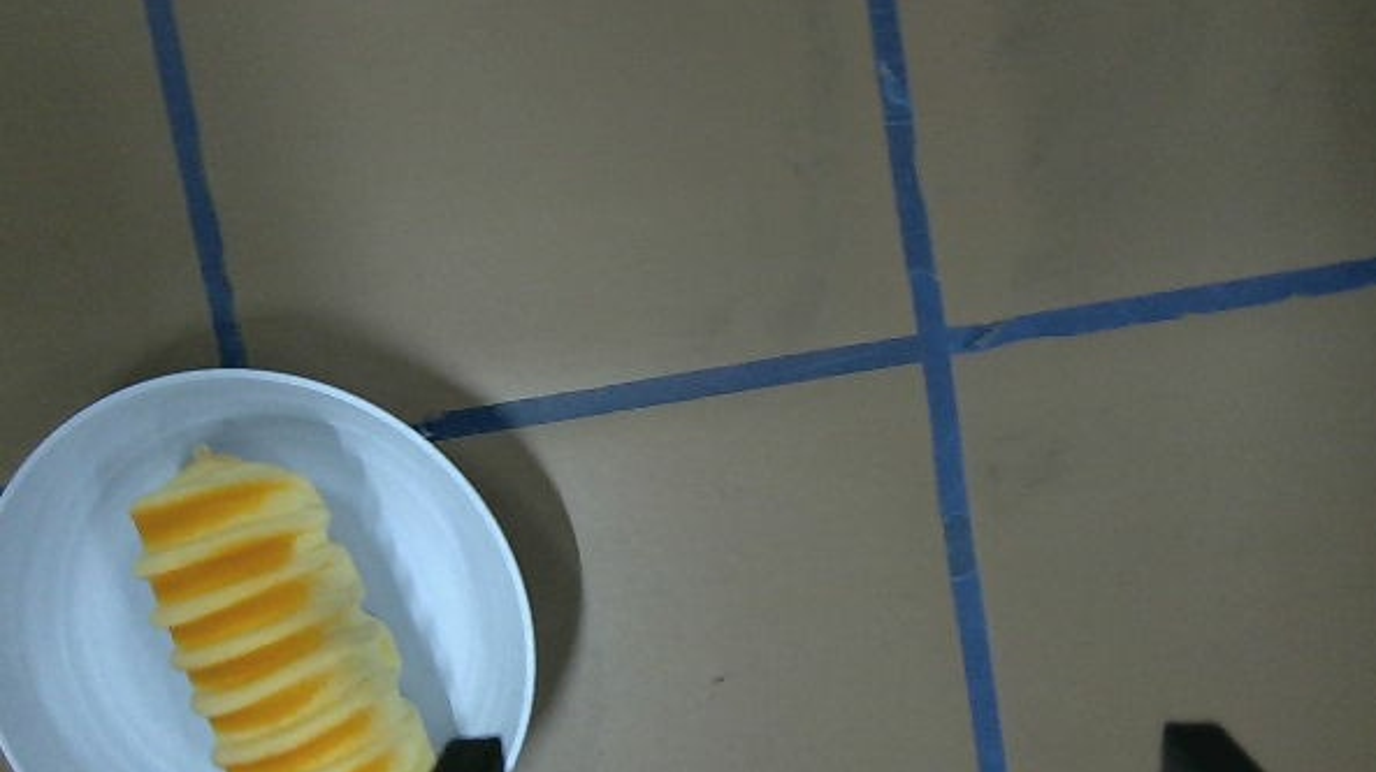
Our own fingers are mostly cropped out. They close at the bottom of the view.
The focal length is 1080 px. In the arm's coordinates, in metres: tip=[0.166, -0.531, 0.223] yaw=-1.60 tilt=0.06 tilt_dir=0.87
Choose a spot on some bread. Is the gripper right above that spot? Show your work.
Bread: at (268, 668)
Going straight down, the gripper lands at: (812, 481)
Gap right in the picture ≈ -0.180 m
Gap up in the picture ≈ -0.051 m
Picture right, in the arm's axes = (cos(yaw), sin(yaw)) = (cos(-1.60), sin(-1.60)) = (-0.029, -1.000)
Picture up, in the arm's axes = (-sin(yaw), cos(yaw)) = (1.000, -0.029)
Move = gap right × picture right + gap up × picture up = -0.180 × (-0.029, -1.000) + (-0.051) × (1.000, -0.029) = (-0.046, 0.181) m
Goal = tip + move = (0.166, -0.531) + (-0.046, 0.181) = (0.120, -0.350) m
Length of the move = √((-0.046)² + 0.181²) = 0.187 m
Lined up (within 0.02 m)? 0.187 ≥ 0.02, so no
